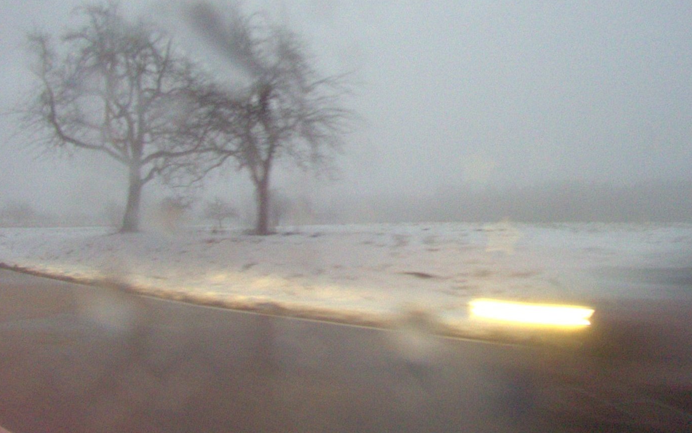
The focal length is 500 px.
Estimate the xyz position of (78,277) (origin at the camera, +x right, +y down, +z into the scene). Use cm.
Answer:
(-717, 160, 1330)

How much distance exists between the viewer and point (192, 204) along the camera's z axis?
16570 millimetres

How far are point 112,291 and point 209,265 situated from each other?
339cm

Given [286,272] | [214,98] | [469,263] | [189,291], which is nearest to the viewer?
[214,98]

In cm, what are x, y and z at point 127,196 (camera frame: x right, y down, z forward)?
(-936, -82, 2131)

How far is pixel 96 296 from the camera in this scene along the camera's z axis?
10232 millimetres

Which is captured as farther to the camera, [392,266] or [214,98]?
[392,266]

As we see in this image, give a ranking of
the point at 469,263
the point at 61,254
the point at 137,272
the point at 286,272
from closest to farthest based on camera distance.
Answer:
the point at 469,263, the point at 286,272, the point at 137,272, the point at 61,254

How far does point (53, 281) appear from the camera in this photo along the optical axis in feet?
43.6

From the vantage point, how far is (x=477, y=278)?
9635 millimetres

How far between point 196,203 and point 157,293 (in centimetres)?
668

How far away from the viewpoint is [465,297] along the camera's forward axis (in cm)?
931

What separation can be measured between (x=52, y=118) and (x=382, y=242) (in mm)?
15808

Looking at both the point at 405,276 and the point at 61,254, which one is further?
the point at 61,254

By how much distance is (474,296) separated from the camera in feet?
30.4

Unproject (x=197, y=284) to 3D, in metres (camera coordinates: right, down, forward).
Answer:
(-3.92, 1.74, 13.22)

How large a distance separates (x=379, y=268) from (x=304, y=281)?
6.21ft

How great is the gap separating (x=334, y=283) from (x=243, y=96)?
902 cm

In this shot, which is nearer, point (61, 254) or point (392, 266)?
point (392, 266)

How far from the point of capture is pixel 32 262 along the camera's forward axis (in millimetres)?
19811

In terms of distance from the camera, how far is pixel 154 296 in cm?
1038

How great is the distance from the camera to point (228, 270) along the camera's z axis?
13.5 metres

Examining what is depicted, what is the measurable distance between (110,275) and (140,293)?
4106 millimetres
